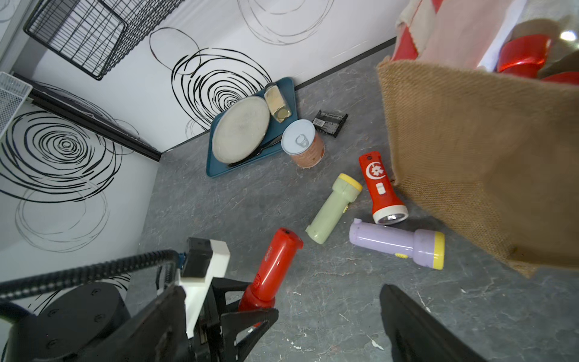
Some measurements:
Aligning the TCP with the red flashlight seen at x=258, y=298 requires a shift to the left.
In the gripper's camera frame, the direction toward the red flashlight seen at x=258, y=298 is down.
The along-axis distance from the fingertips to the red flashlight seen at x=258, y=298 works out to 109 millimetres.
